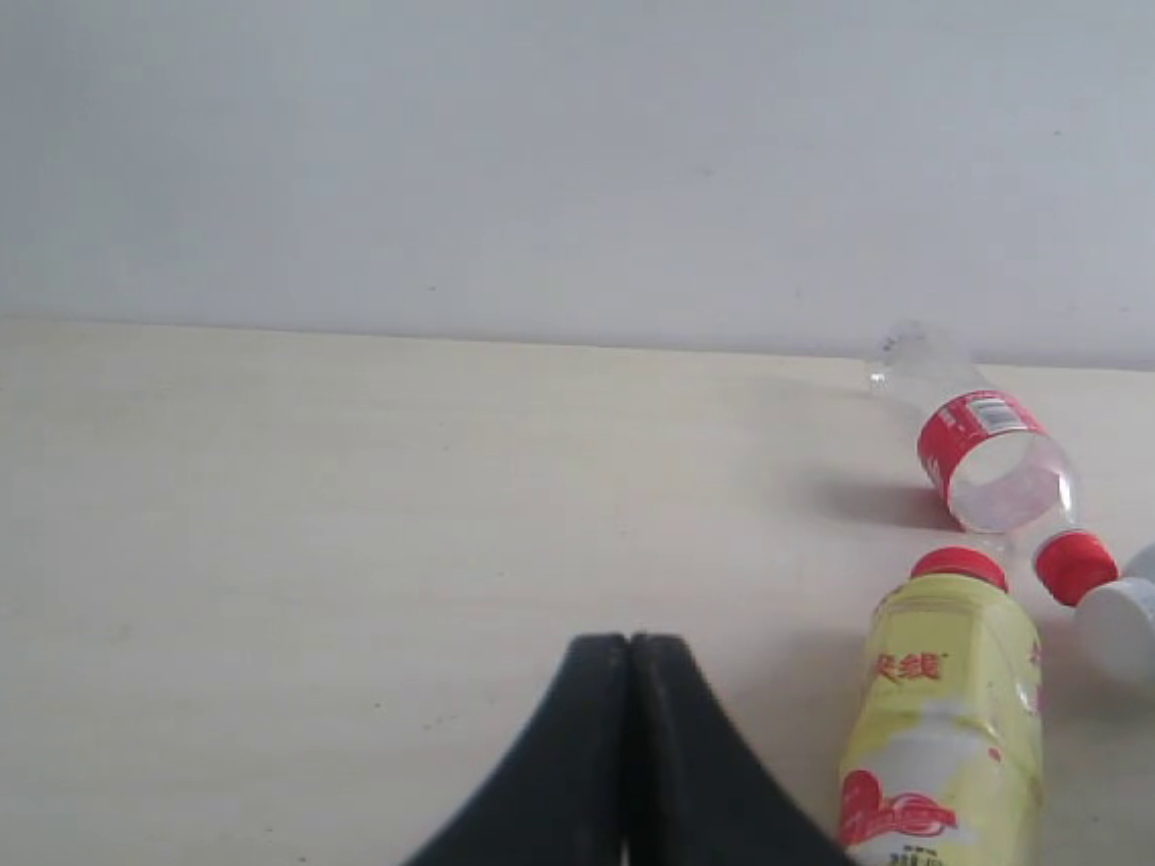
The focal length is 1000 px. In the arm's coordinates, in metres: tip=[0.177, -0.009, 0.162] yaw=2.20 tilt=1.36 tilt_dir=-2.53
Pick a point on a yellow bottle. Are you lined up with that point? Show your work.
Yellow bottle: at (946, 753)
Spot straight below the gripper: below the image
Gap right in the image ≈ 0.108 m
Gap up in the image ≈ 0.125 m
Image right, in the arm's axes = (cos(yaw), sin(yaw)) = (cos(2.20), sin(2.20)) = (-0.589, 0.808)
Image up, in the arm's axes = (-sin(yaw), cos(yaw)) = (-0.808, -0.589)
Move = gap right × image right + gap up × image up = 0.108 × (-0.589, 0.808) + 0.125 × (-0.808, -0.589) = (-0.165, 0.014) m
Target = tip + move = (0.177, -0.009) + (-0.165, 0.014) = (0.012, 0.005) m
Distance to move = √((-0.165)² + 0.014²) = 0.166 m
Lined up (within 0.02 m)? 0.166 ≥ 0.02, so no
